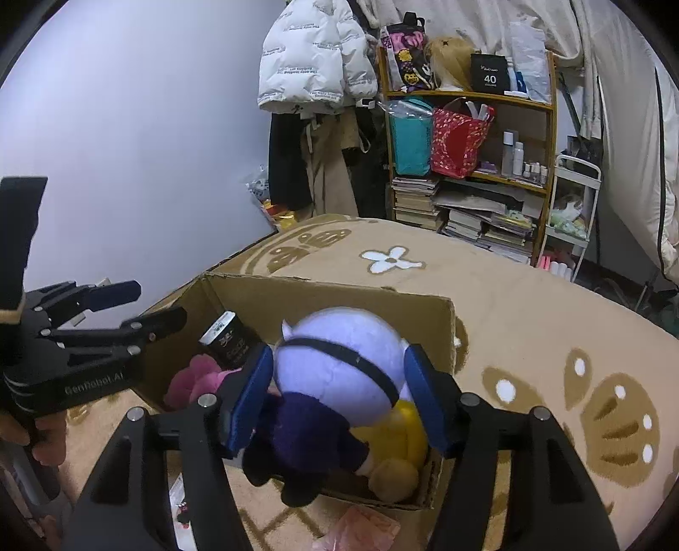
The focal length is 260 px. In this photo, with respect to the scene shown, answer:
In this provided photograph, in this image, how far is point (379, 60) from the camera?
2.458 ft

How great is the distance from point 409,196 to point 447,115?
398 mm

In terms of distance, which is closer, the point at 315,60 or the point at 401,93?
the point at 315,60

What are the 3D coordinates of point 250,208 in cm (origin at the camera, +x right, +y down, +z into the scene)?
(-44.8, -37.0, 124.4)

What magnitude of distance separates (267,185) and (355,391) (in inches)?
46.97

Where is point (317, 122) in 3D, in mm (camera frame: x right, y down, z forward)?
(-87, -657, 939)

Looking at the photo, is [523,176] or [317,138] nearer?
[523,176]

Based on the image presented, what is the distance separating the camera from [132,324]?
0.117 metres

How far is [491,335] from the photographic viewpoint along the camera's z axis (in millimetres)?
273

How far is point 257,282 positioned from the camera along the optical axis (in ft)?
0.755

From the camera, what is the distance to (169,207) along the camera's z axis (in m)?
0.940

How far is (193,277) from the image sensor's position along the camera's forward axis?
114.5 centimetres

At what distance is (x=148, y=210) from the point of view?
872 millimetres

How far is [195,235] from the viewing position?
3.550 feet

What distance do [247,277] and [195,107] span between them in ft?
3.643

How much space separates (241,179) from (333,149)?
467 mm

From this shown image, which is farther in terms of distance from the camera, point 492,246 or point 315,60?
point 492,246
